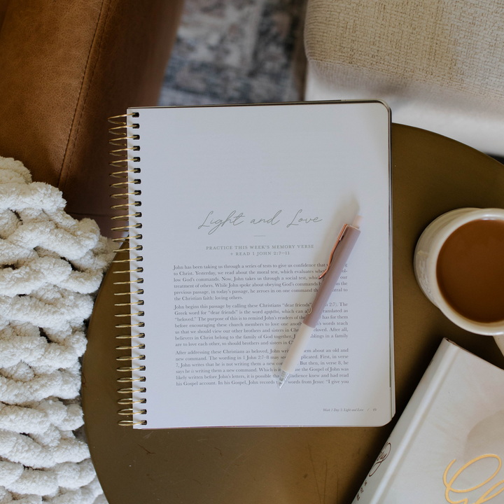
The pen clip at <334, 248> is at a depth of 14.0 inches.
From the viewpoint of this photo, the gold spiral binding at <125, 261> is 14.7 inches away.
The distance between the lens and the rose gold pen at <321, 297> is 13.8 inches.
